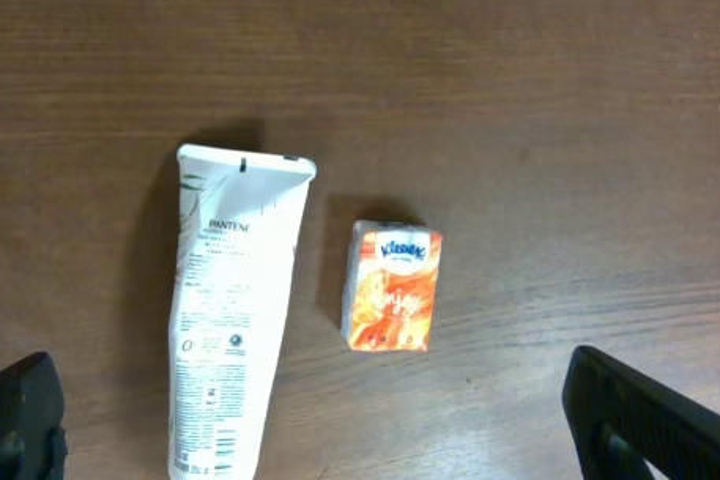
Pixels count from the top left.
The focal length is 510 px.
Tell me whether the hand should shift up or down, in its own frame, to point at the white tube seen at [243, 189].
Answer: down
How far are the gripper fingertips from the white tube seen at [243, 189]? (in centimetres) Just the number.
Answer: 18.1
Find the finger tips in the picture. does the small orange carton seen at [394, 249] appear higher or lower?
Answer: Higher.
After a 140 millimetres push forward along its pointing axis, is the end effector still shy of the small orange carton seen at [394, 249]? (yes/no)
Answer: Yes.
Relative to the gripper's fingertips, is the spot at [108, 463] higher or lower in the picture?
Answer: Lower.
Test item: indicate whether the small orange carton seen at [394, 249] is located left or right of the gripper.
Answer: right
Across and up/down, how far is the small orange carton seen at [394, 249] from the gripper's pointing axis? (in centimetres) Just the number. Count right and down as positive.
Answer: [4.6, 8.6]
